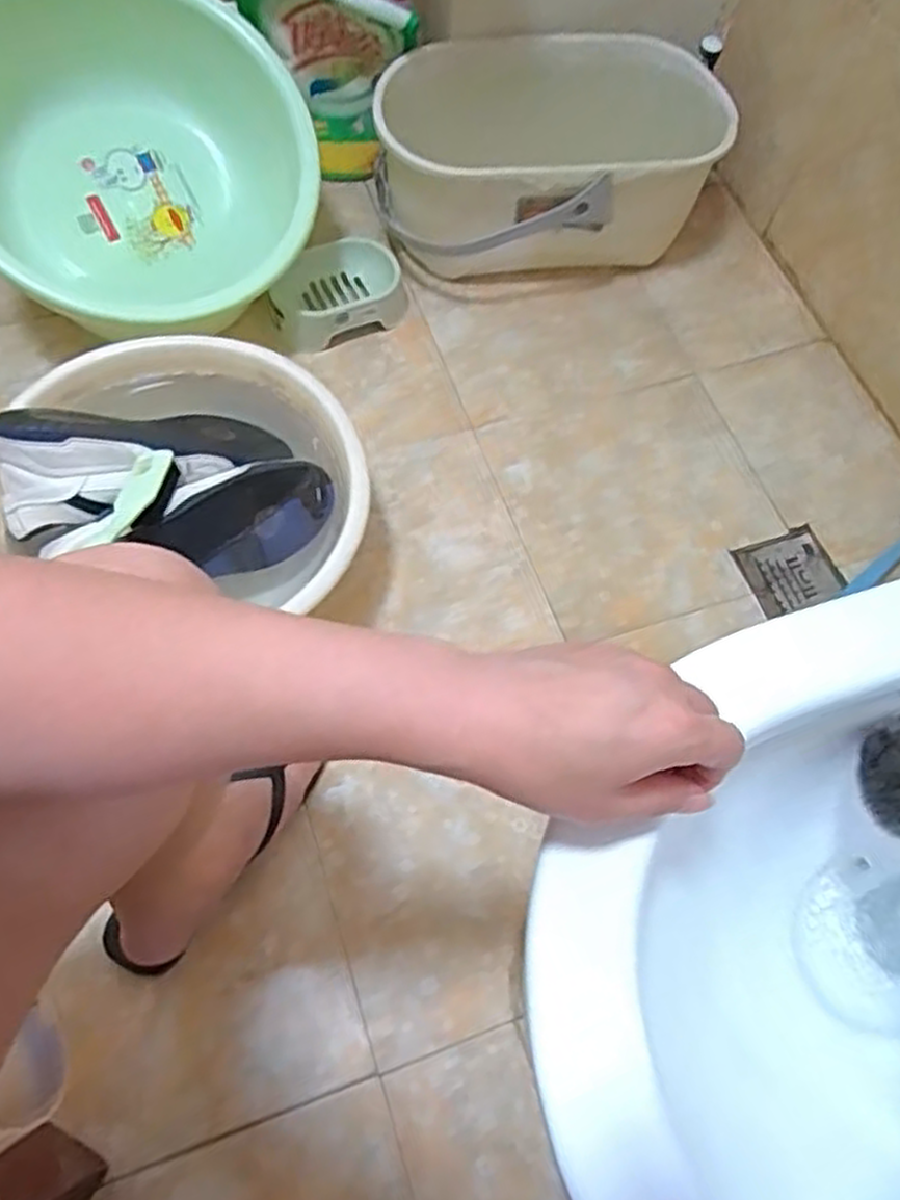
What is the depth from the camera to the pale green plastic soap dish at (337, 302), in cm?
99.0
